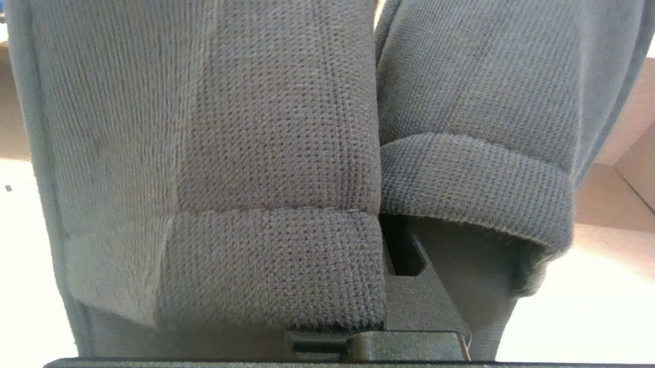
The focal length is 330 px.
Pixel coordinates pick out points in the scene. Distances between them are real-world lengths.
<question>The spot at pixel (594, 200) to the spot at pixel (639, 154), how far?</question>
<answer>1.1 ft.</answer>
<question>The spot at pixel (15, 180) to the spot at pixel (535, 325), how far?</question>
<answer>5.0 ft.</answer>
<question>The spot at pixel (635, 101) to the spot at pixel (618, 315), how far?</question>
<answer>2.8 ft.</answer>
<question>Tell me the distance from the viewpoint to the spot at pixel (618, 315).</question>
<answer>3.0 ft.</answer>
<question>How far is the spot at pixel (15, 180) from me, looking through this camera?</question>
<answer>3.2 ft.</answer>
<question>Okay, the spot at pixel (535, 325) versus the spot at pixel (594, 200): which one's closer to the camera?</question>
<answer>The spot at pixel (535, 325).</answer>
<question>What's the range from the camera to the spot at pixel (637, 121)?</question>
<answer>4.4 ft.</answer>
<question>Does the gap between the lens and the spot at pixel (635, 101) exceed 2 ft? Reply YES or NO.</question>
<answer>YES.</answer>
